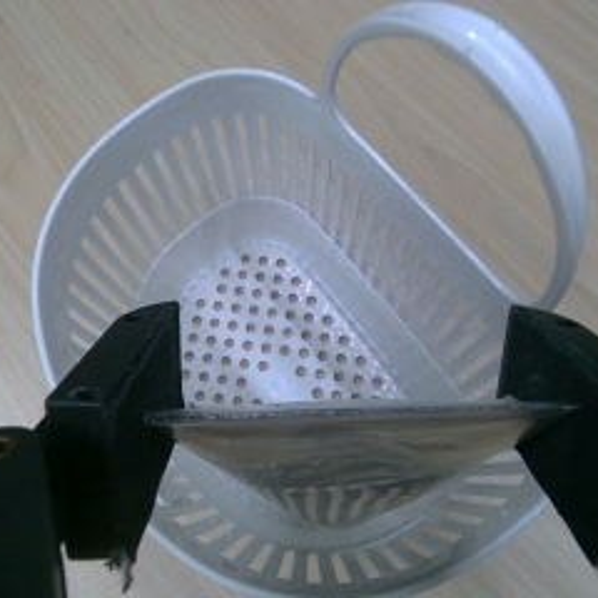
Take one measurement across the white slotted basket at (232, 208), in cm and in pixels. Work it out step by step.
True size ≈ 14.0 cm
Opposite edges: (48, 214), (586, 197)
Apparent size = √((586 - 48)² + (214 - 197)²) = 538 px
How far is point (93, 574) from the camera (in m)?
0.218
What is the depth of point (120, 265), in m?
0.203
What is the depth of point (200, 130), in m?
0.193
